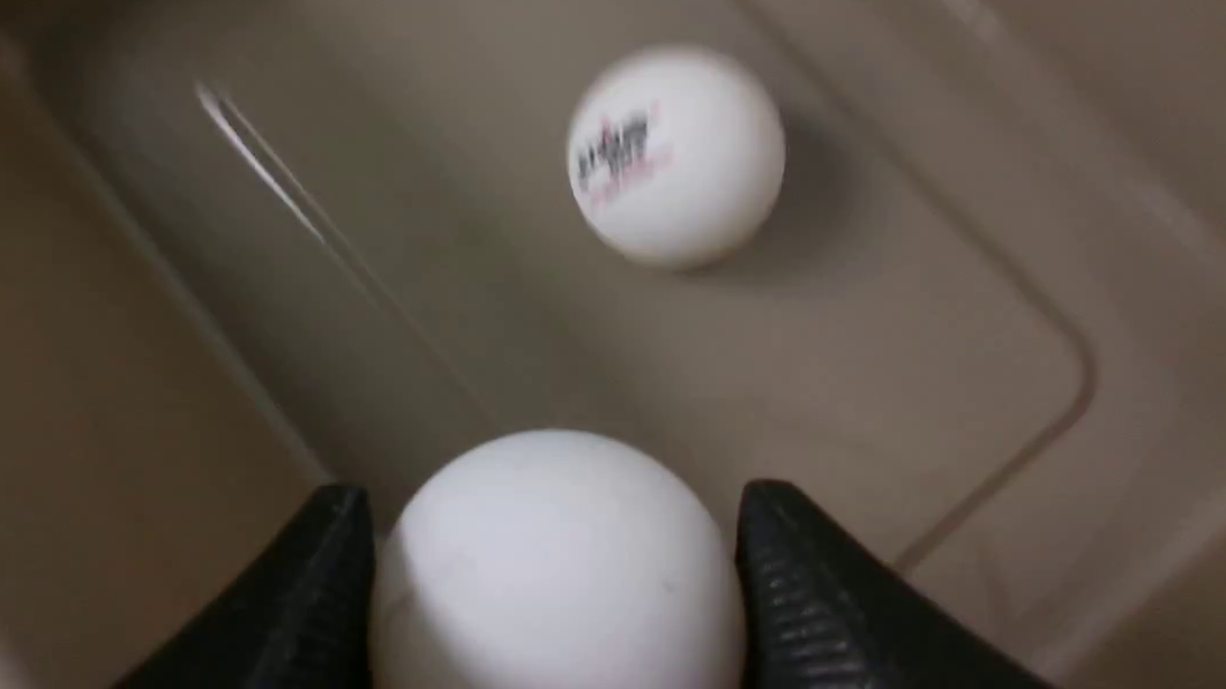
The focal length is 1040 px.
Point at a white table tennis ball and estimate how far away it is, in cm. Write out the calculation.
Location: (559, 586)
Endpoints: (379, 559), (730, 559)
Size in the image = 730 - 379 = 351 px
True size ≈ 3.5 cm
Depth = focal length · true size / size in the image = 1040 · 3.5 / 351 = 10.4 cm
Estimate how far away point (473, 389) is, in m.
0.23
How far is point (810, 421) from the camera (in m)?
0.22
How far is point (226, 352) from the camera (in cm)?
23.3
